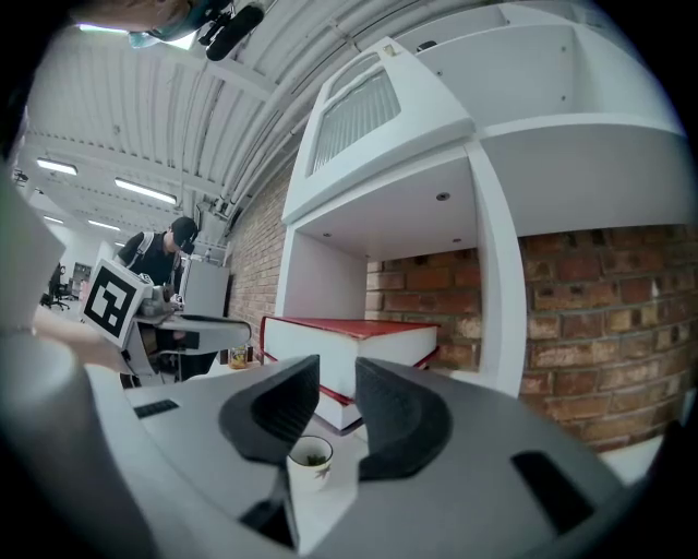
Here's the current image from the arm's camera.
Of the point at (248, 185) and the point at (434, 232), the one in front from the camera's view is the point at (434, 232).
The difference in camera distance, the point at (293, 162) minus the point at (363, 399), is 1.13 m.
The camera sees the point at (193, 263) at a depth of 1.55 m.
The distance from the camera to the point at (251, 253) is 1.49 m.
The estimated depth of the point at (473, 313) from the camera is 0.30 m.
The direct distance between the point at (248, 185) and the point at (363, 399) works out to 2.34 m.
